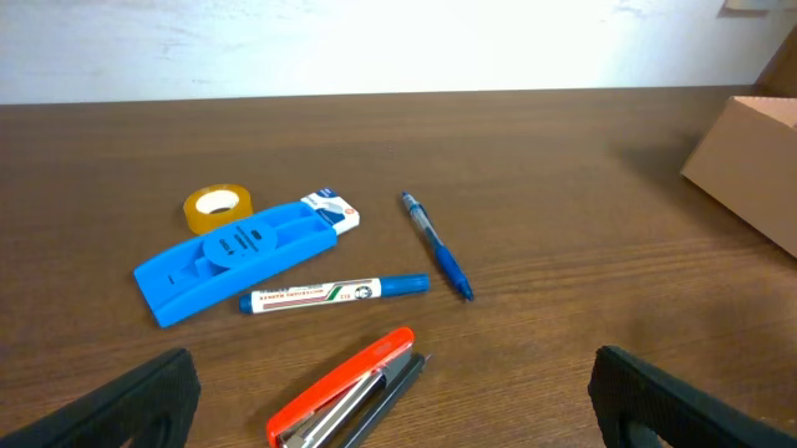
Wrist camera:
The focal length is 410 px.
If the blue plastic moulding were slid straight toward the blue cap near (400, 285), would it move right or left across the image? right
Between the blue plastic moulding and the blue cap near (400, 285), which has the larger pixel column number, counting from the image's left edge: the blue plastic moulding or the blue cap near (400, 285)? the blue cap
